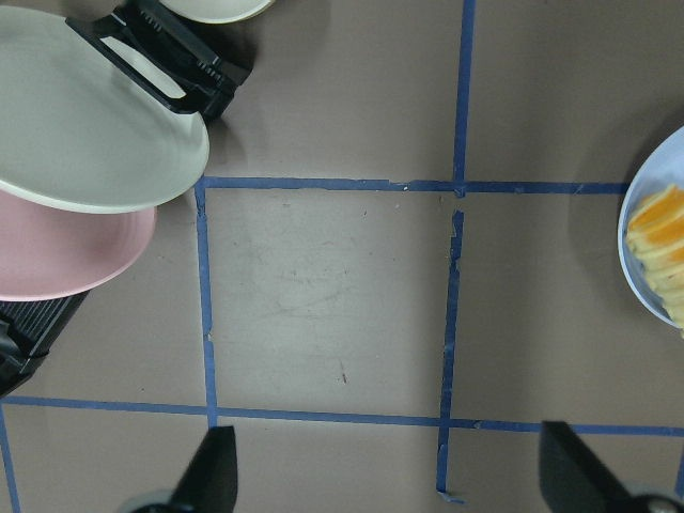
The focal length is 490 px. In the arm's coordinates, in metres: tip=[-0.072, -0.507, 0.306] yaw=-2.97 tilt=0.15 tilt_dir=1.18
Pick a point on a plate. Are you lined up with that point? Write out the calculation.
Plate: pixel (91, 144)
Going straight down, the gripper lands at: (384, 242)
Error right in the image ≈ -0.220 m
Error up in the image ≈ 0.093 m
Image right, in the arm's axes = (cos(yaw), sin(yaw)) = (cos(-2.97), sin(-2.97)) = (-0.985, -0.171)
Image up, in the arm's axes = (-sin(yaw), cos(yaw)) = (0.171, -0.985)
Move = error right × image right + error up × image up = -0.220 × (-0.985, -0.171) + 0.093 × (0.171, -0.985) = (0.233, -0.054) m
New position = tip + move = (-0.072, -0.507) + (0.233, -0.054) = (0.161, -0.561) m
Distance to move = √(0.233² + (-0.054)²) = 0.239 m
Lined up (within 0.02 m)? 0.239 ≥ 0.02, so no
